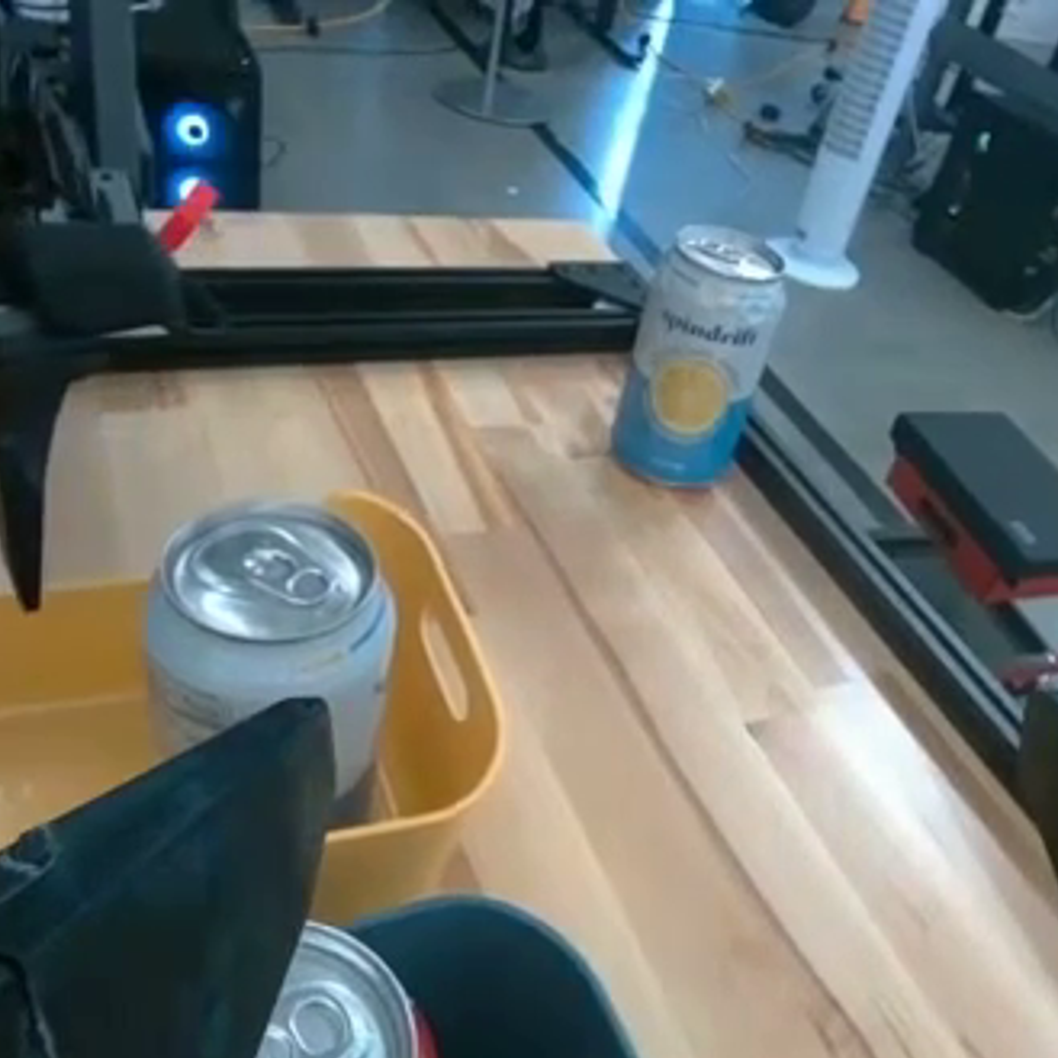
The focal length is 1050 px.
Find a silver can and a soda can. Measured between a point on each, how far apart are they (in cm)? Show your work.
Silver can: at (271, 609), depth ≈ 25.9 cm
Soda can: at (715, 294), depth ≈ 47.9 cm
Difference across the image ≈ 19.1 cm
Depth difference = 47.9 − 25.9 = 22.0 cm
Total distance = √(difference across the image² + depth difference²) = √(19.1² + 22.0²) = 29.1 cm
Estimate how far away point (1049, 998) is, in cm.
36.7
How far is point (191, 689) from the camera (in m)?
0.25
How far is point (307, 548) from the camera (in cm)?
27.6
